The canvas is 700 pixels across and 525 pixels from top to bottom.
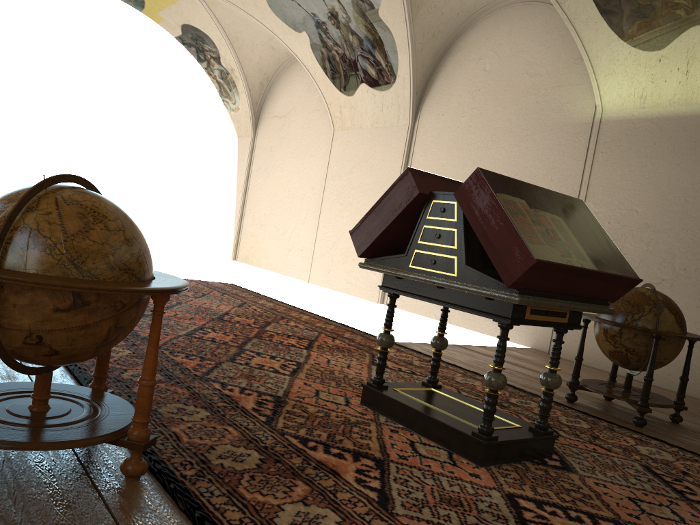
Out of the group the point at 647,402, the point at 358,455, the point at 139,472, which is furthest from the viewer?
the point at 647,402

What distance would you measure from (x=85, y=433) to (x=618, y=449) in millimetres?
4135

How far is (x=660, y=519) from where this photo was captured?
3.62 m

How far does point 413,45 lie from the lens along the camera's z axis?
12.9m

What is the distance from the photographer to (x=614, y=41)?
31.4ft

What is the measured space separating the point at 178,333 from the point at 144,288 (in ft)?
13.3

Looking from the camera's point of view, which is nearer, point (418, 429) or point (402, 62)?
point (418, 429)

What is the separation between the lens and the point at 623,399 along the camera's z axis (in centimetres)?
621

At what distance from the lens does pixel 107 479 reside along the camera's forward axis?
2966mm

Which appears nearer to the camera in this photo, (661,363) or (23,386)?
(23,386)

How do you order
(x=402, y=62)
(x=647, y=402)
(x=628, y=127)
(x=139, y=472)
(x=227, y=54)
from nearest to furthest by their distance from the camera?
1. (x=139, y=472)
2. (x=647, y=402)
3. (x=628, y=127)
4. (x=402, y=62)
5. (x=227, y=54)

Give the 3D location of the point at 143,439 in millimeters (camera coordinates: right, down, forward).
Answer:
(-1021, 816, 2991)

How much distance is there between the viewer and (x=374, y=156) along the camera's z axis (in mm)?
14835

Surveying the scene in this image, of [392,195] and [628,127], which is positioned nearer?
[392,195]

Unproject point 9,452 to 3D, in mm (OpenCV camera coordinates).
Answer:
(-1731, 902, 3079)

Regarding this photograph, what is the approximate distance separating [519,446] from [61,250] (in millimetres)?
3177

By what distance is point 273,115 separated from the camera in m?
19.4

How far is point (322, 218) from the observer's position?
16.4 metres

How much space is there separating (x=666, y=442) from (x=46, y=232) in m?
5.36

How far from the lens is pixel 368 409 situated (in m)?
4.92

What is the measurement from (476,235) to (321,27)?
38.9 feet

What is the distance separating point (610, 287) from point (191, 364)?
3.50m

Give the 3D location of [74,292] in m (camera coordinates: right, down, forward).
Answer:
(-1.22, 0.08, 2.69)
